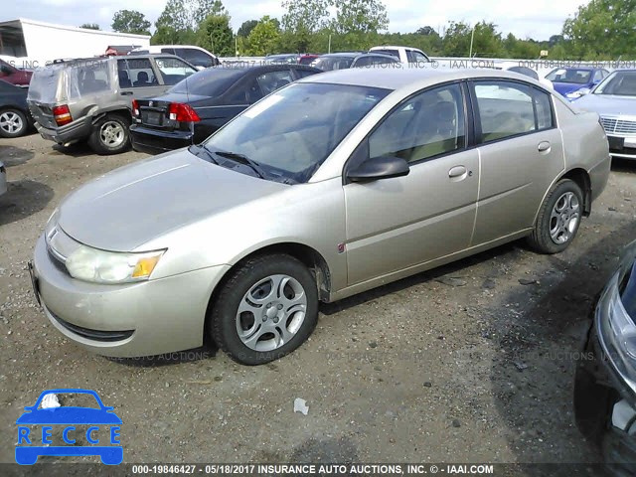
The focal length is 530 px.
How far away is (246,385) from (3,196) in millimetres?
5109

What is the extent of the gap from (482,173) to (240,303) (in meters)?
2.07

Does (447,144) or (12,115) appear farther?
(12,115)

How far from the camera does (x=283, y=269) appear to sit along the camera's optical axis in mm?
3129

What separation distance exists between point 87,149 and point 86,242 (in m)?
7.84

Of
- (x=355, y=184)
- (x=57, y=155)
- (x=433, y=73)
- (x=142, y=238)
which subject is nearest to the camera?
(x=142, y=238)

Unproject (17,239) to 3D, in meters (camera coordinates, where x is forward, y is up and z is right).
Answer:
(5.39, -0.02, -3.08)

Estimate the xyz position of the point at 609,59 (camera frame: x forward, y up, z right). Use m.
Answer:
(30.23, 10.29, 16.74)

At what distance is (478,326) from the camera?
3688mm

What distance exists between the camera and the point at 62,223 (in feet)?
10.5

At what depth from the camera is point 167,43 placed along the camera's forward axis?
52.0m

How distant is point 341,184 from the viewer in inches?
129

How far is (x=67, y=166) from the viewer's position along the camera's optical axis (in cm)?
864

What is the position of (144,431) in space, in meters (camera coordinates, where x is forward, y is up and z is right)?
(2.74, -1.00, -0.90)

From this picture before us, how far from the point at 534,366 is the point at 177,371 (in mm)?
2188

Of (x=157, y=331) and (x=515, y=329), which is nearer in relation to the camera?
(x=157, y=331)

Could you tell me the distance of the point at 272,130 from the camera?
3887 mm

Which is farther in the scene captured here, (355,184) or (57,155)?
(57,155)

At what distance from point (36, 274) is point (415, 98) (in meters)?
2.70

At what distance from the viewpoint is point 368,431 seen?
8.88 ft

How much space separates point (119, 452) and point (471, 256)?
338 centimetres

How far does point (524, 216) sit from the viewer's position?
440 cm

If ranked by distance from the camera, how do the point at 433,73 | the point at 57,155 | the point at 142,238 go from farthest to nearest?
the point at 57,155 → the point at 433,73 → the point at 142,238
